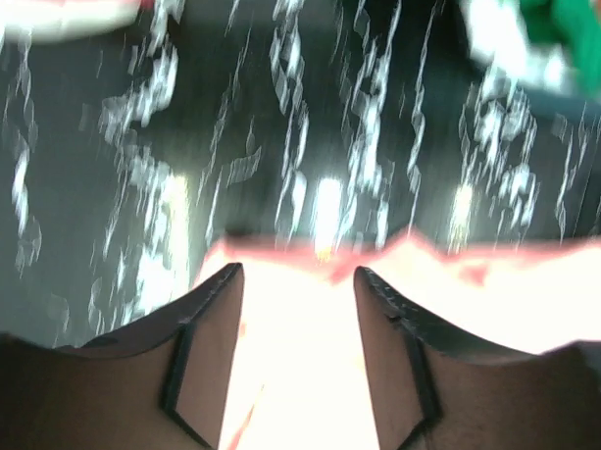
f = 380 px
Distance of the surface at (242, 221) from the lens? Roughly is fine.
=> 29 cm.
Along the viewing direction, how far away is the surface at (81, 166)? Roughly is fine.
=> 27 cm.
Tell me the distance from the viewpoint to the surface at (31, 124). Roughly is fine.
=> 26 cm.
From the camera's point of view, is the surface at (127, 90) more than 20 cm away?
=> Yep.
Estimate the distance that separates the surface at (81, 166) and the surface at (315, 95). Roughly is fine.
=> 17 cm.
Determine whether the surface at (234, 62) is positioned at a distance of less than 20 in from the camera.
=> Yep.
